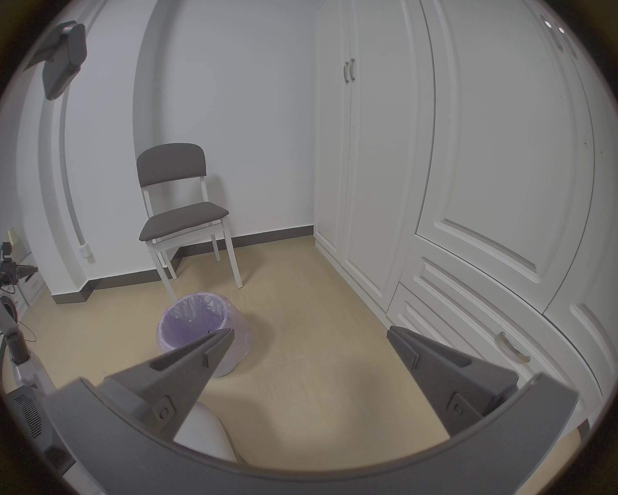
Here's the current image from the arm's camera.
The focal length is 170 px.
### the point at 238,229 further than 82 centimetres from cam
yes

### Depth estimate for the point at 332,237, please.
about 98.1 centimetres

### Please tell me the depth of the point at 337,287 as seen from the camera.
about 90.4 centimetres

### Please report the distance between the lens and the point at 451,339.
about 35.0 centimetres

